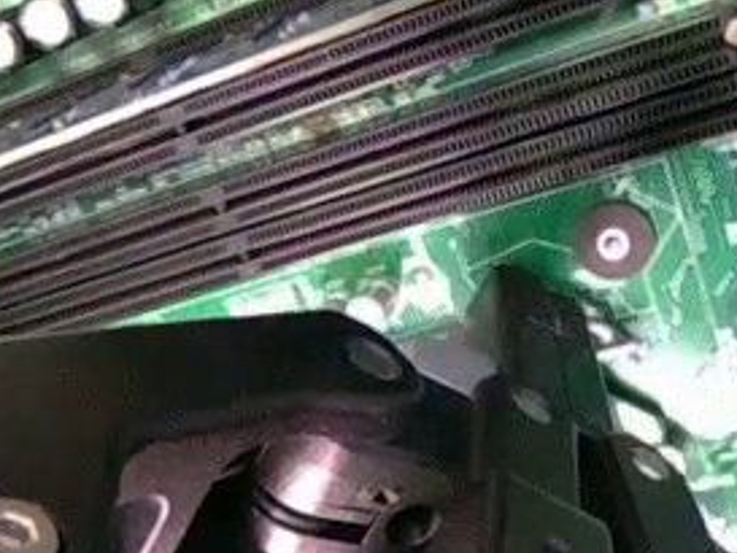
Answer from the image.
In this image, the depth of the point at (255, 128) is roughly 16 cm.
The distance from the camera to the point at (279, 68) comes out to 15 cm.
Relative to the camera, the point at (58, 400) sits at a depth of 9 cm.
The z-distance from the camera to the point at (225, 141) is 16 cm.
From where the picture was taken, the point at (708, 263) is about 15 cm away.
